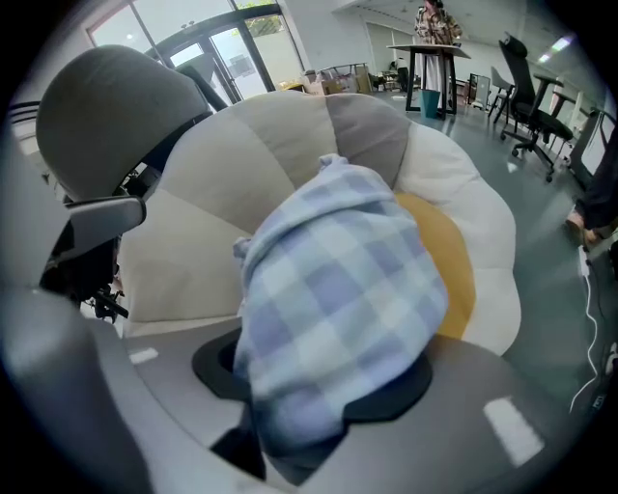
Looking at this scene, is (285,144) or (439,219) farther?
(285,144)

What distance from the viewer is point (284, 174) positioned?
29.9 cm

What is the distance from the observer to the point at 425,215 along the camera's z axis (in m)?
0.227

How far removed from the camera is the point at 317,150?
0.301 metres

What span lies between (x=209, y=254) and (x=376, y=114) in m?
0.485

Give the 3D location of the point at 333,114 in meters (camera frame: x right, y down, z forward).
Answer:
(0.052, -0.339, 0.303)

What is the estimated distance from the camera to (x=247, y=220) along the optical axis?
26.0 centimetres

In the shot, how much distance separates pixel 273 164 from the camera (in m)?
0.282

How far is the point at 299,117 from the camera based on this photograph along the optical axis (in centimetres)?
27.4

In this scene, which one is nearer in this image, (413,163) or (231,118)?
(231,118)

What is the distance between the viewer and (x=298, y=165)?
0.300 metres

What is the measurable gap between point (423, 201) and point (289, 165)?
0.293m

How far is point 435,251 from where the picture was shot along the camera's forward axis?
18.5cm

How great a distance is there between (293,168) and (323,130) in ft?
0.414

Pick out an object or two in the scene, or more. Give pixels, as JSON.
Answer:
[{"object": "cloth", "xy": [338, 289]}]

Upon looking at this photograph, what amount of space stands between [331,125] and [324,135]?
0.044 m

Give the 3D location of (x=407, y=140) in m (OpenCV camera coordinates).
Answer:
(0.246, -0.271, 0.292)

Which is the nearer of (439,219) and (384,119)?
(439,219)
